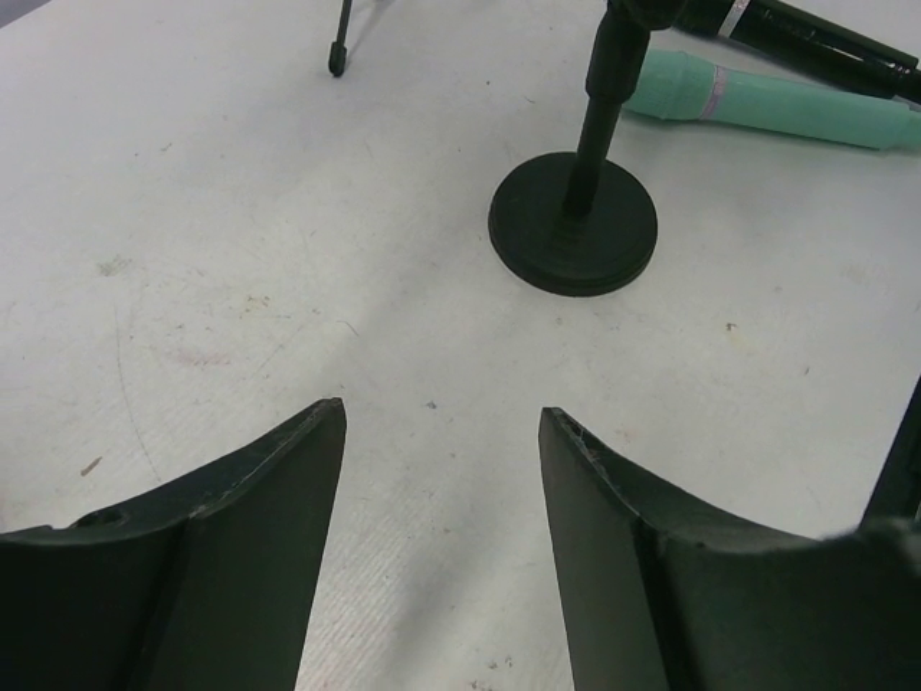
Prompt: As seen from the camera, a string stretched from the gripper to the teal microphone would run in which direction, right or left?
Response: Right

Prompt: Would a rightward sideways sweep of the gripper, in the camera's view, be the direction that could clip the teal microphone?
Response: Yes

